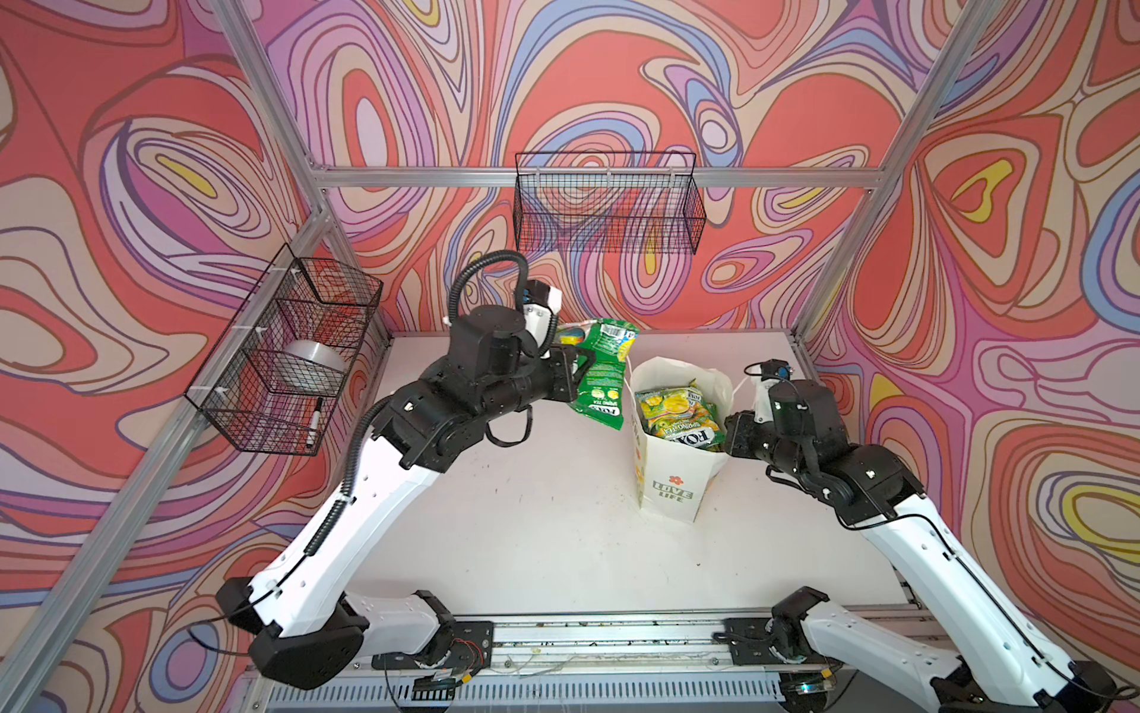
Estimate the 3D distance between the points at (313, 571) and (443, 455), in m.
0.144
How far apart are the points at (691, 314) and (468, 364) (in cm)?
95.2
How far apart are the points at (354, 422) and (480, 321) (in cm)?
83.7
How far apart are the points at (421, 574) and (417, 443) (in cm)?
84.9
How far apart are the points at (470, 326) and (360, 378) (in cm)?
87.2
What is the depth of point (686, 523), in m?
0.895
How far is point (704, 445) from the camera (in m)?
0.777
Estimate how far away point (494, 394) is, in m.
0.464
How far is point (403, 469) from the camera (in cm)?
39.2
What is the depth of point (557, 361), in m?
0.517
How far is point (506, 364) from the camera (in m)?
0.441
